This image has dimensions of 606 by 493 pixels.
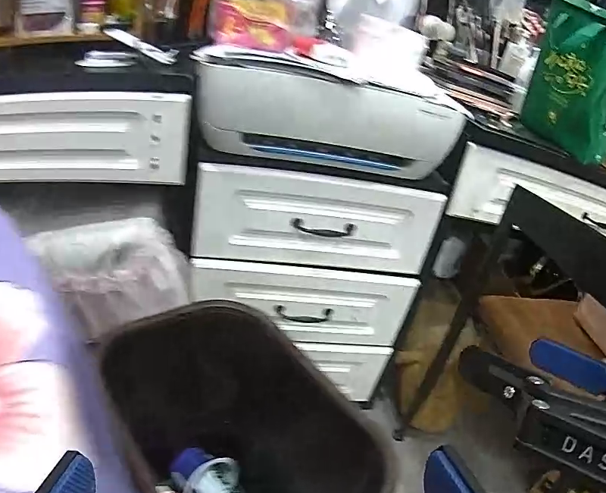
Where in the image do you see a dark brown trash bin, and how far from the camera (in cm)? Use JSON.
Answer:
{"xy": [244, 379], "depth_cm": 53.8}

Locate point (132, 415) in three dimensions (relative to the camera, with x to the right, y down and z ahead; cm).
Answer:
(-19.8, 19.3, 48.9)

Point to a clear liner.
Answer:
[115, 273]

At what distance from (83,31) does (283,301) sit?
0.645 meters

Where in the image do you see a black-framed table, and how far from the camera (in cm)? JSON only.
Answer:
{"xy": [600, 243], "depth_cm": 55.1}

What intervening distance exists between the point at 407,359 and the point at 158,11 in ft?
3.058

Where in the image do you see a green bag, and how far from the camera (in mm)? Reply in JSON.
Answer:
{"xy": [577, 68], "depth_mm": 726}

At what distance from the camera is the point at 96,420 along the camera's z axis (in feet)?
0.629

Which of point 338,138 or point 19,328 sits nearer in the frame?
point 19,328

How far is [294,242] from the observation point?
806 mm

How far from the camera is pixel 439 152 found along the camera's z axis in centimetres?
72.9

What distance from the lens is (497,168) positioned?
803 mm

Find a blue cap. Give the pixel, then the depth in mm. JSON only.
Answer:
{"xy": [189, 463], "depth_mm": 574}

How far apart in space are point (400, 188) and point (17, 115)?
632 mm

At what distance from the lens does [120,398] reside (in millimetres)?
461

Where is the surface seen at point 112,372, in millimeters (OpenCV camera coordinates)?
(-194, 125, 433)

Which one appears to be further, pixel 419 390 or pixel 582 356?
pixel 419 390

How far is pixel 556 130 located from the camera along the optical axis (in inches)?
31.88

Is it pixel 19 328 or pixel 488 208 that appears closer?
pixel 19 328

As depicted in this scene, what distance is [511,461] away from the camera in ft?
3.396

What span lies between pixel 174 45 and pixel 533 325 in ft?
2.740

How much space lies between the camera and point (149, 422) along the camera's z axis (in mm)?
519

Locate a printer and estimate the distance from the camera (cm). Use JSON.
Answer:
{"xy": [327, 121], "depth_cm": 66.7}
